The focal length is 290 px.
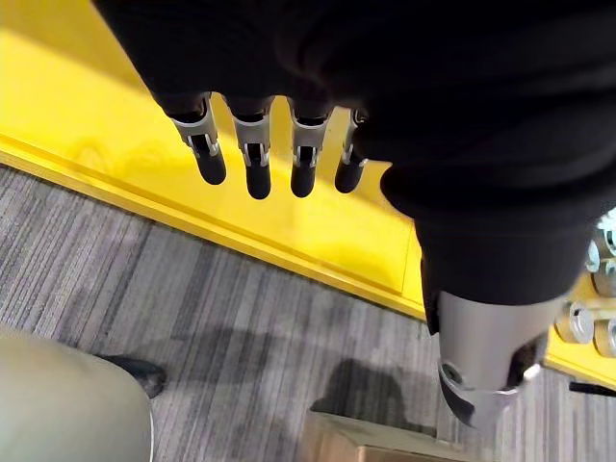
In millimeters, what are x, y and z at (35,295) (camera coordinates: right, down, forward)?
(-448, 86, 466)

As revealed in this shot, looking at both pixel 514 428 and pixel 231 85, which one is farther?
pixel 514 428

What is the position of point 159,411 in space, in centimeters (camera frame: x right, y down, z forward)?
(-26.2, 28.6, 49.2)

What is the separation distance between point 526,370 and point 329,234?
0.385 meters

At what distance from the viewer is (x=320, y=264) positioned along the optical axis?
0.449 m

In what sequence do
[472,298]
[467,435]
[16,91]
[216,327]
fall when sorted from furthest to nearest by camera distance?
[467,435] → [216,327] → [16,91] → [472,298]

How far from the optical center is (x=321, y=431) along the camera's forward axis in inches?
22.37

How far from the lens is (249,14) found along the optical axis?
2.32 inches

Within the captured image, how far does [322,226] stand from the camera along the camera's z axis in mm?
452

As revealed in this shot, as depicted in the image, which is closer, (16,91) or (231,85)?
(231,85)

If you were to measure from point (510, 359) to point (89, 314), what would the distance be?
1.974 feet

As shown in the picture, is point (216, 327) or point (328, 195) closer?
point (328, 195)

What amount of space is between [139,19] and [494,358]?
0.374 ft

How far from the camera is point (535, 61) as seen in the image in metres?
0.038

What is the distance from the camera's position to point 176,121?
0.392 feet

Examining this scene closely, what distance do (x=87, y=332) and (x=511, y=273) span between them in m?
0.609

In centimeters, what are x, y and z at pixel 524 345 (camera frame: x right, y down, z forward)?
(4.8, 2.4, 6.7)

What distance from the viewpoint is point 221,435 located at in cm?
51.8

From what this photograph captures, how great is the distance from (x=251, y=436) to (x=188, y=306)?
265mm

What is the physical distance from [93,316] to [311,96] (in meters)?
0.572

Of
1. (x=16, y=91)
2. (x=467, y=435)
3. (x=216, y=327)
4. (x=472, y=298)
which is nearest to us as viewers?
(x=472, y=298)

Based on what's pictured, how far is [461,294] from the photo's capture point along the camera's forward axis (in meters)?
0.066

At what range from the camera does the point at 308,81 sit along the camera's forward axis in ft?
0.245
